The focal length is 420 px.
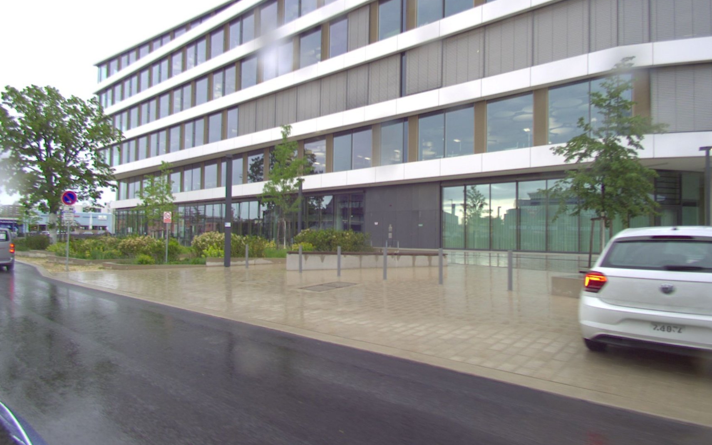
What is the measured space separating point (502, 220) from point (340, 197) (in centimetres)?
1304

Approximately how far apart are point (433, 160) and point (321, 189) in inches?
399

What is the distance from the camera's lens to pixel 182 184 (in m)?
48.4

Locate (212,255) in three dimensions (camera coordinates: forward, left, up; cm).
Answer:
(1873, 650, -145)

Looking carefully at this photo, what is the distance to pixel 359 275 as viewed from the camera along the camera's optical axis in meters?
15.1

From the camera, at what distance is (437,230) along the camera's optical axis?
90.9ft

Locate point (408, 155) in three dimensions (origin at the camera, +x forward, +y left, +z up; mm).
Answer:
(27820, -3534, 4345)

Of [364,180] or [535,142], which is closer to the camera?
[535,142]

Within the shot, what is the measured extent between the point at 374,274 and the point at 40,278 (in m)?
12.3

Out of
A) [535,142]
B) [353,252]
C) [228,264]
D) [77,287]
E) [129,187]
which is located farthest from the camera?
[129,187]

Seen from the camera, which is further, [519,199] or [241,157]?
[241,157]

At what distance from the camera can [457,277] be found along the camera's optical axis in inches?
487

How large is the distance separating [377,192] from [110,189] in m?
26.2

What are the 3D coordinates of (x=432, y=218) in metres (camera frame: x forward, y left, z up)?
(27.94, -5.16, 0.24)

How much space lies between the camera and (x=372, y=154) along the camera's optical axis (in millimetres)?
29826

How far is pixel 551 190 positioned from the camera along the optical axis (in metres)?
16.1

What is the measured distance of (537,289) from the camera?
381 inches

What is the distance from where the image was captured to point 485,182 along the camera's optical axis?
25615mm

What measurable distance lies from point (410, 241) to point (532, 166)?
9.69 metres

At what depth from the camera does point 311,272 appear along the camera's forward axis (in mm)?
14904

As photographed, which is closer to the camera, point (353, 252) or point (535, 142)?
point (353, 252)

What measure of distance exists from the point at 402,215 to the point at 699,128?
16464 millimetres

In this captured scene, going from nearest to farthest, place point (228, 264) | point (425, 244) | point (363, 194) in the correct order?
point (228, 264), point (425, 244), point (363, 194)
